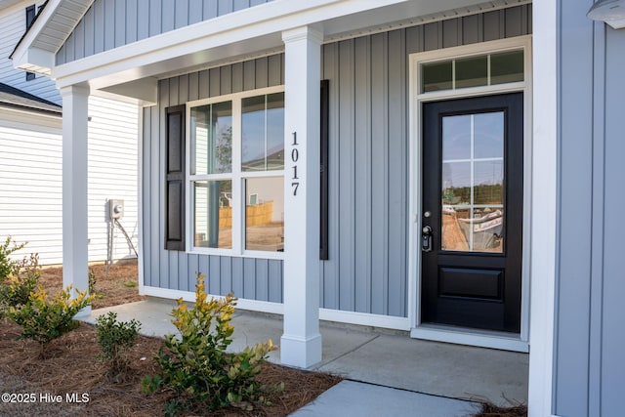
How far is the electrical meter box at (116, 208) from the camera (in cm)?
936.7
